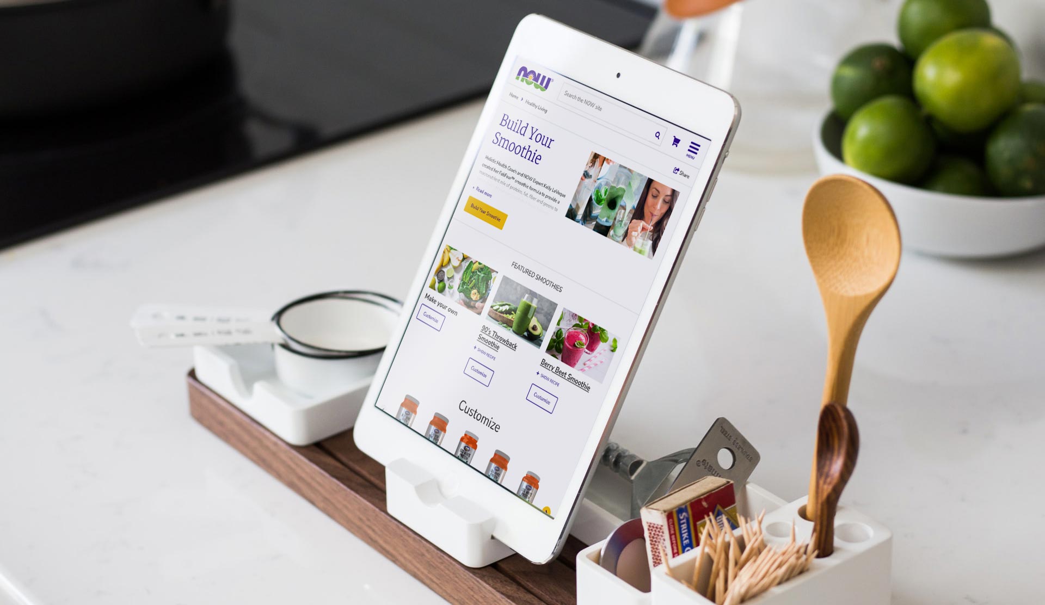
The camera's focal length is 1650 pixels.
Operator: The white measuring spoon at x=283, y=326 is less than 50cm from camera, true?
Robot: Nope.
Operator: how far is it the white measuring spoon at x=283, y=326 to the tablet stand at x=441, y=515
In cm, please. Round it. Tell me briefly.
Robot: ~14cm
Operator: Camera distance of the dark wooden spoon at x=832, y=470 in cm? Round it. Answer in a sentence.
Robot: The depth is 58cm.
